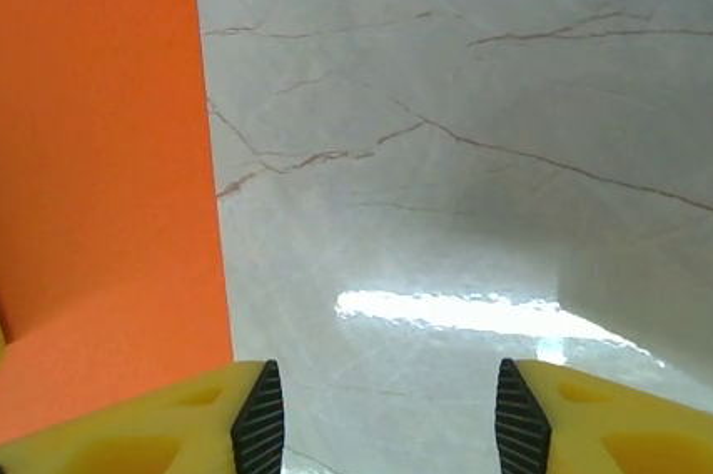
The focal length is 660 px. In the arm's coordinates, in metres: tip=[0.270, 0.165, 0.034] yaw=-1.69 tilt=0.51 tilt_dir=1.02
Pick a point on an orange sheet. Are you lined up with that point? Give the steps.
Orange sheet: at (30, 114)
Spot straight below the gripper: (454, 312)
Gap right in the image ~ -0.089 m
Gap up in the image ~ 0.031 m
Image right, in the arm's axes = (cos(yaw), sin(yaw)) = (cos(-1.69), sin(-1.69)) = (-0.119, -0.993)
Image up, in the arm's axes = (-sin(yaw), cos(yaw)) = (0.993, -0.119)
Move = gap right * image right + gap up * image up = -0.089 * (-0.119, -0.993) + 0.031 * (0.993, -0.119) = (0.041, 0.085) m
Goal = tip + move = (0.270, 0.165) + (0.041, 0.085) = (0.311, 0.250) m
Length of the move = sqrt(0.041**2 + 0.085**2) = 0.094 m
Lined up (within 0.02 m)? 0.094 >= 0.02, so no
